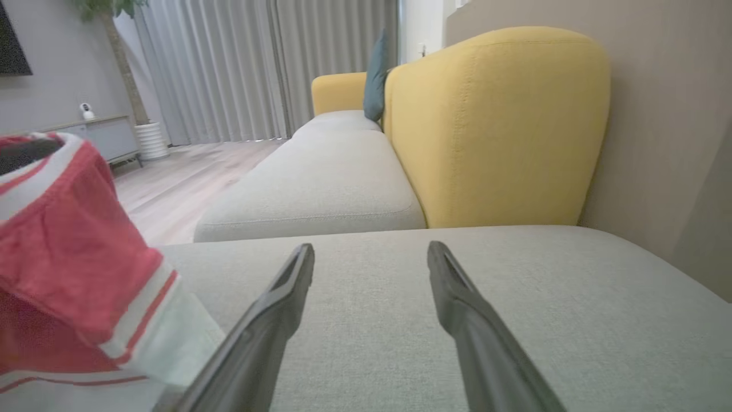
Which is the far one, the garment at pixel 68,258 or the spot at pixel 267,136?
[1] the garment at pixel 68,258
[2] the spot at pixel 267,136
Answer:
2
what depth is the spot at pixel 325,91 at
[1] 1.62 meters
[2] 0.98 meters
[3] 2.68 meters
[4] 0.59 meters
Answer:
3
The spot at pixel 575,211 — depth?
[1] 1.20 meters
[2] 0.28 meters
[3] 0.58 meters
Answer:
3
What distance is there between the garment at pixel 68,258 and the spot at pixel 575,211?
[1] 0.74 meters
[2] 0.50 meters
[3] 1.10 meters
[4] 0.34 meters
Answer:
1
Give me the depth of the spot at pixel 207,186.
[1] 0.49 meters
[2] 1.00 meters
[3] 0.25 meters
[4] 2.02 meters
Answer:
4
